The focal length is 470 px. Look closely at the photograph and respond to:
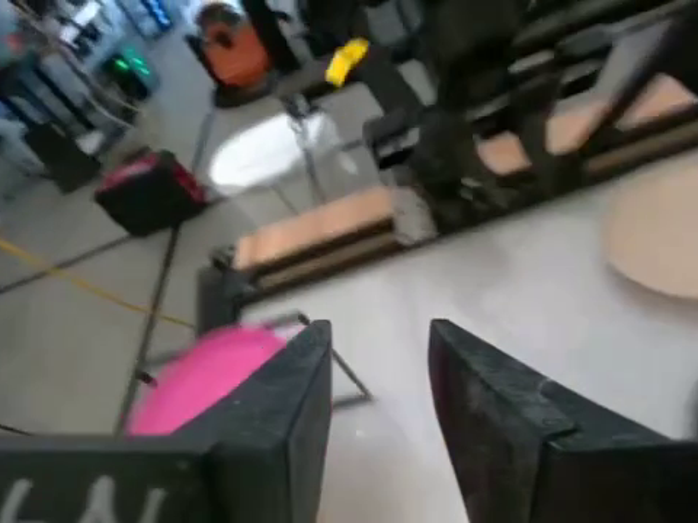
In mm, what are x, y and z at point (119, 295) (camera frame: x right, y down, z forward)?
(-1169, 174, 2362)

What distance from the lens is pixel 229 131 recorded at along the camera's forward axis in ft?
9.50

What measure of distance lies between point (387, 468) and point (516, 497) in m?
0.46

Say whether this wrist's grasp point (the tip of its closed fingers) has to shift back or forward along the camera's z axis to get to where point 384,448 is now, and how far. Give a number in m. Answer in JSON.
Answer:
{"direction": "forward", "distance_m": 0.395}

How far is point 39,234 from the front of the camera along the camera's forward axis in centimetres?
322.0

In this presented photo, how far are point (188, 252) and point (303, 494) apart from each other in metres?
2.45

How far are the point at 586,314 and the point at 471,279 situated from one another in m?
0.14

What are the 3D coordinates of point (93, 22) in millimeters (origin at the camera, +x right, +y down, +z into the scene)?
(-2009, -1883, 3637)

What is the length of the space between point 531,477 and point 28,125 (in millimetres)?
4066

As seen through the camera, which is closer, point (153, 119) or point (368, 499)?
point (368, 499)

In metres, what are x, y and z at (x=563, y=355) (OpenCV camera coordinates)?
(0.222, 0.097, 0.491)

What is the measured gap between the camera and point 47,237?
3.16 metres

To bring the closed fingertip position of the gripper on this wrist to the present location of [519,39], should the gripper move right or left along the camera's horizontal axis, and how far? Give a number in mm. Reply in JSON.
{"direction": "right", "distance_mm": 109}

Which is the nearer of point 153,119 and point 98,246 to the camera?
point 98,246

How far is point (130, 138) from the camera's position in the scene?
354.5 centimetres

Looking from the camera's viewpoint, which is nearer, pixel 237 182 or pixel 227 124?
pixel 237 182

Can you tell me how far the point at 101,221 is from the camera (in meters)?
2.97

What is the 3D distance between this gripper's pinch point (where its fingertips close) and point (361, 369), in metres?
0.48

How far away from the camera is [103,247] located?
9.024 feet

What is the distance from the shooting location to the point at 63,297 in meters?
2.57

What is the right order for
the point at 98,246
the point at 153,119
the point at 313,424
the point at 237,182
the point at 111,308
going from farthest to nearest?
the point at 153,119 → the point at 98,246 → the point at 111,308 → the point at 237,182 → the point at 313,424

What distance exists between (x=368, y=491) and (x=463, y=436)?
1.471ft

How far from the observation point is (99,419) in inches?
72.92

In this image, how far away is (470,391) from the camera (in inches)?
3.11

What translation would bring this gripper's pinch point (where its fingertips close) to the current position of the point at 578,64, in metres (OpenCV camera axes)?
(0.157, -0.162, 0.232)

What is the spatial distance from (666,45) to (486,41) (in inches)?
12.83

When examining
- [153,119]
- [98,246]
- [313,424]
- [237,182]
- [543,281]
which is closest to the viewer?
[313,424]
